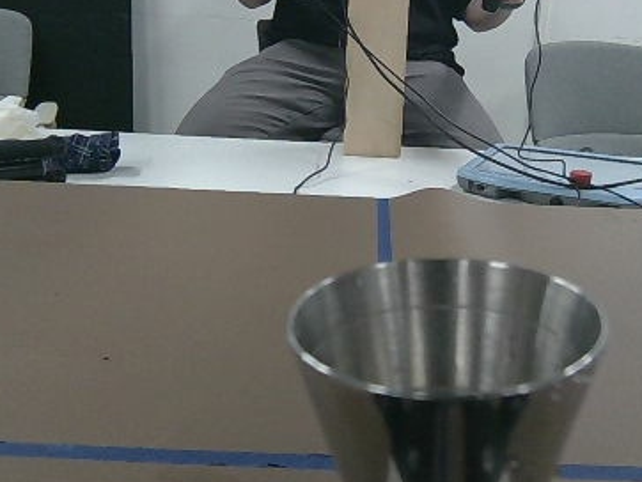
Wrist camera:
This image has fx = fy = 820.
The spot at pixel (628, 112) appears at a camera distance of 217.6 centimeters.
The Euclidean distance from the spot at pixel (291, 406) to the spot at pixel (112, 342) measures 11.6 centimeters.
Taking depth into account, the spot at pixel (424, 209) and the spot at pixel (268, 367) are 30.6 centimeters apart.
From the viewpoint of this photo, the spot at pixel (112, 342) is 45.4 centimeters away.
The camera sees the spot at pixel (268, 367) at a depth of 43.1 centimeters.
